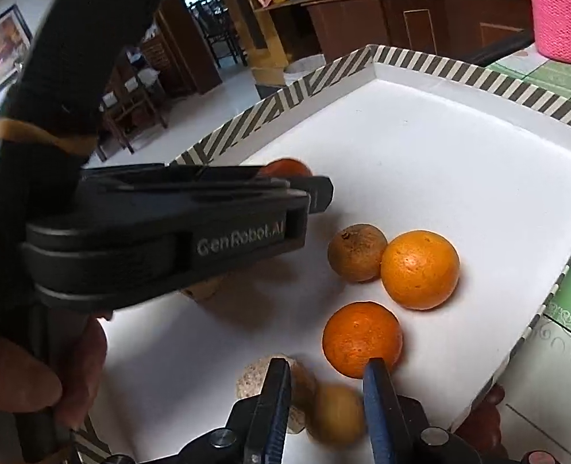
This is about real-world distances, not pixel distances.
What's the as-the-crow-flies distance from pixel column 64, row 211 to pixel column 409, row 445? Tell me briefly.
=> approx 4 inches
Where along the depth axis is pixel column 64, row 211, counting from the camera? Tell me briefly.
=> It's 3 inches away.
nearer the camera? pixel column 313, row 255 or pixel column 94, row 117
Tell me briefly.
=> Pixel column 94, row 117, I think.
